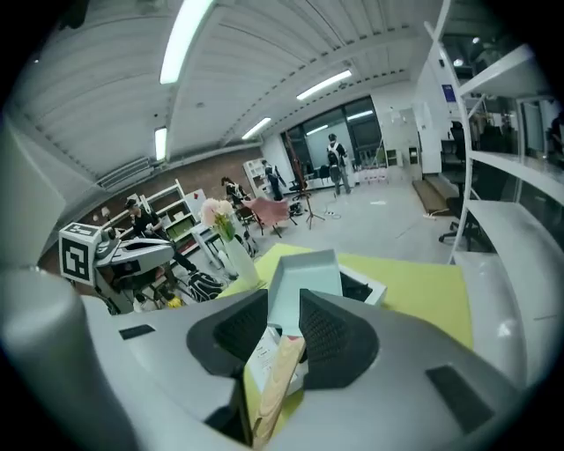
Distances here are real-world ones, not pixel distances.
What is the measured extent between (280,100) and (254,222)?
3.459 meters

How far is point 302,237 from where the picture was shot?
225.8cm

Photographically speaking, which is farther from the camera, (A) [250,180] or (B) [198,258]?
(A) [250,180]

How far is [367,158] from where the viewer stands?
11.382 feet

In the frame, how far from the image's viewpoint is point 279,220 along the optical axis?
2.494 m

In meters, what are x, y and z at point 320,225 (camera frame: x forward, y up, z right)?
(2.421, -0.019, 0.678)

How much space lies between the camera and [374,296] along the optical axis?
0.241 m

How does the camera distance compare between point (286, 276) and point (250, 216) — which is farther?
point (250, 216)

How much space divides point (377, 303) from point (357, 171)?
4535mm

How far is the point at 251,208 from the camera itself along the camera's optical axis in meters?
2.310

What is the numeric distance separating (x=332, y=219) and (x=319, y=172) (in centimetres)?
286.3

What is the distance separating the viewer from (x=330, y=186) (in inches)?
181.01

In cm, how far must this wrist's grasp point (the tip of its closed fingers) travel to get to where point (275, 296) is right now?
23.0

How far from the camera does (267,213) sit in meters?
2.342

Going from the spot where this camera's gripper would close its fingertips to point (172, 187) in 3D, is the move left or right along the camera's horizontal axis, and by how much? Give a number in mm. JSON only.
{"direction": "left", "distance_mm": 2954}

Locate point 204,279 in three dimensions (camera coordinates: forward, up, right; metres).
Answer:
(1.409, -0.661, -0.959)

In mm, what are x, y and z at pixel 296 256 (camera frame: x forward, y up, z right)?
(363, -88, 36)

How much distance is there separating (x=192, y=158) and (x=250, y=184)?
2.299 metres

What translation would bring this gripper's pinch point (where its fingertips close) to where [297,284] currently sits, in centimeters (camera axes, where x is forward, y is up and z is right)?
(21.7, -9.8, 4.2)

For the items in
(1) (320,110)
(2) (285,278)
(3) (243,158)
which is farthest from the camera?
(3) (243,158)

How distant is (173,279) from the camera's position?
5.292 ft

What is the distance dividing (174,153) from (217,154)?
1.463m

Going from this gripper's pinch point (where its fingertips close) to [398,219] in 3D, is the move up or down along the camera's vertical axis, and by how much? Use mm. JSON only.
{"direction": "up", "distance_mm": 133}

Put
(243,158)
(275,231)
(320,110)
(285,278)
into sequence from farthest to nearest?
(243,158), (320,110), (275,231), (285,278)

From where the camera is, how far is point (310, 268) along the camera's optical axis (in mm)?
355

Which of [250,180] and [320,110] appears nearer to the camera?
[320,110]

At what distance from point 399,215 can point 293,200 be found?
10.318ft
